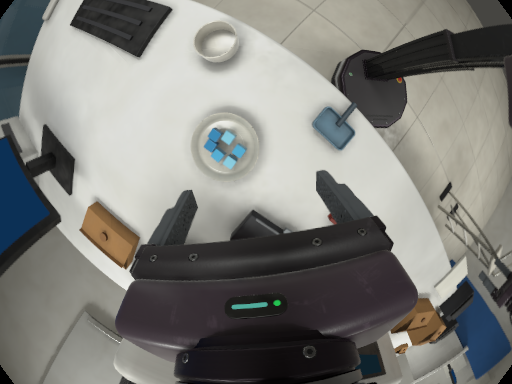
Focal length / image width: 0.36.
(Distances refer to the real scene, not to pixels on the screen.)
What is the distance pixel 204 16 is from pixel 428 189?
217.1 centimetres

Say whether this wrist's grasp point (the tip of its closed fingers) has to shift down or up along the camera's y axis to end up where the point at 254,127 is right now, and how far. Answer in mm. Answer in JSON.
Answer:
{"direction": "up", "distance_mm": 137}

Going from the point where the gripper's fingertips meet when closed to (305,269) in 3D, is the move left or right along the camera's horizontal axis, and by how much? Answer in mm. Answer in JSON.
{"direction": "right", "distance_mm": 19}

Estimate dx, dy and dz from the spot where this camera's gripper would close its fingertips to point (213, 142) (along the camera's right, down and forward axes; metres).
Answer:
(-0.088, -0.101, 0.209)

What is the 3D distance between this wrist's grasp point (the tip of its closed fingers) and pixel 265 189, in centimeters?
27.8

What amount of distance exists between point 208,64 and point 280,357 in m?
0.45

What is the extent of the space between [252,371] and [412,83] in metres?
1.86

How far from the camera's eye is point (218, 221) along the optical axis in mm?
486

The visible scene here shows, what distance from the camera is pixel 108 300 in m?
1.34

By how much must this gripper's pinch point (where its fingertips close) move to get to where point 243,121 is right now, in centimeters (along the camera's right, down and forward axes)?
(-2.4, -14.1, 19.4)

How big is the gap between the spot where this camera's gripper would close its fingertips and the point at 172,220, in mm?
75

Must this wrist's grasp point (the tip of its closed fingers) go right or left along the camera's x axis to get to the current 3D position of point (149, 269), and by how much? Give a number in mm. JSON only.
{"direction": "left", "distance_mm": 44}

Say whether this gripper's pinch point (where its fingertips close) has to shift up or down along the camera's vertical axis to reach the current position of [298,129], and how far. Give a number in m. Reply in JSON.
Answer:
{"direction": "up", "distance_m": 0.133}

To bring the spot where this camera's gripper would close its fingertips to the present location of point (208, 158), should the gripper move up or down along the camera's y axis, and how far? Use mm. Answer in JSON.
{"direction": "up", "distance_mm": 74}

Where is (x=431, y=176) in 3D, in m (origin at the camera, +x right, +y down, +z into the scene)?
(1.743, -0.154, 1.261)

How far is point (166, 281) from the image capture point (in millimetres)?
61

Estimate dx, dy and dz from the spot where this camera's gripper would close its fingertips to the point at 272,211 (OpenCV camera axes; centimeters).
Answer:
(4.2, 5.1, 29.9)

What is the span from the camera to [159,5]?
0.797ft

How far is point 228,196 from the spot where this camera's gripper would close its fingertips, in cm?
29.8

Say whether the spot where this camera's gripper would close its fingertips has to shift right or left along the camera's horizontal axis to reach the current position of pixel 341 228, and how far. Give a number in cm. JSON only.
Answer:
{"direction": "right", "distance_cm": 3.8}
